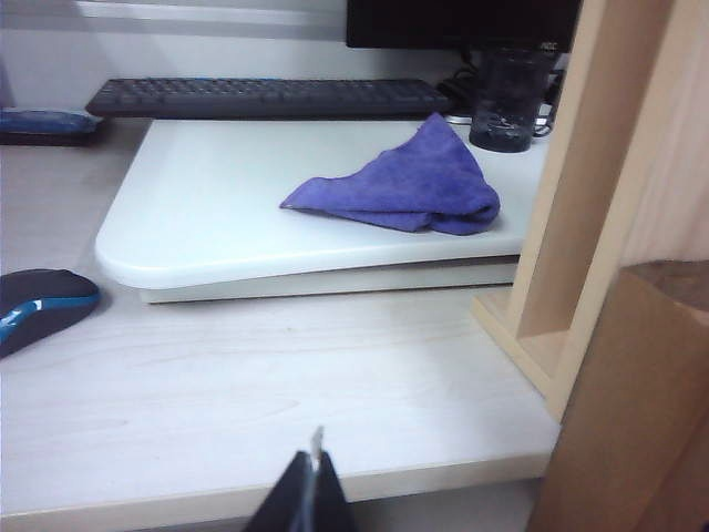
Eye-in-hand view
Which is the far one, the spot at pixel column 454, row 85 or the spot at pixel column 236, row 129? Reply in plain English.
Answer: the spot at pixel column 454, row 85
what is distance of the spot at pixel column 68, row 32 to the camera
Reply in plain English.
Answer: 26.3 inches, roughly.
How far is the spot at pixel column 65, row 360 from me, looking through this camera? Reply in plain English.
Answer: Approximately 12.5 inches.
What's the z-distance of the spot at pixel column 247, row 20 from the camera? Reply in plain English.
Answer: It's 27.1 inches away.
